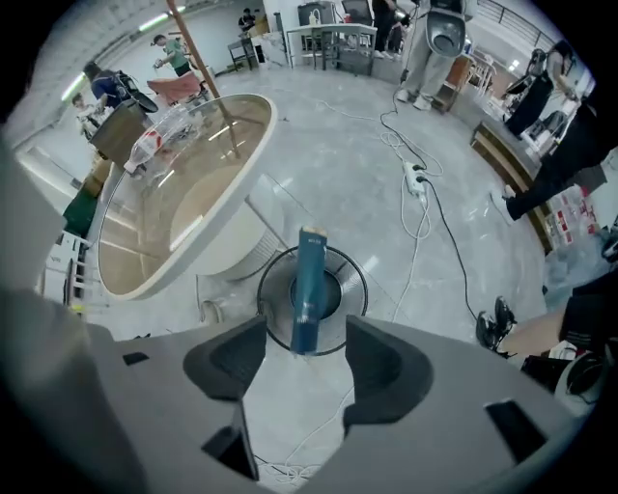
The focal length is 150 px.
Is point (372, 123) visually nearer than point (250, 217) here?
No

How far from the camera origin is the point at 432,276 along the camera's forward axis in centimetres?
51.4

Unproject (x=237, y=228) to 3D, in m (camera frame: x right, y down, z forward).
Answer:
(-0.229, -0.052, 0.434)

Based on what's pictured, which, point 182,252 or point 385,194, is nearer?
point 182,252

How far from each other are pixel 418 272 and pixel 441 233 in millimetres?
258

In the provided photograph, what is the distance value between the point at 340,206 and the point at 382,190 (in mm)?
246

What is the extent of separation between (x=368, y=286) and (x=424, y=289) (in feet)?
0.843

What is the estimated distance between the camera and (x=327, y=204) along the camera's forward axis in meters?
0.656

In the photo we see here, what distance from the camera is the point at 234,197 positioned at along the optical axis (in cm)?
15.4

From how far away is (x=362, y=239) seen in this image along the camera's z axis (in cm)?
59.0

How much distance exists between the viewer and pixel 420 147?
2.437ft

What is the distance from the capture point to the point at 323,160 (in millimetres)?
744

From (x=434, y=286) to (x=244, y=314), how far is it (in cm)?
81.2

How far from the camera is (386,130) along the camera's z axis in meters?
0.807

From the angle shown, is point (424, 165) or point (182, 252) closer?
point (182, 252)

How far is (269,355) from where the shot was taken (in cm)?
47.1

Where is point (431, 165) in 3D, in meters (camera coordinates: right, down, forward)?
(0.774, -0.501, 0.690)
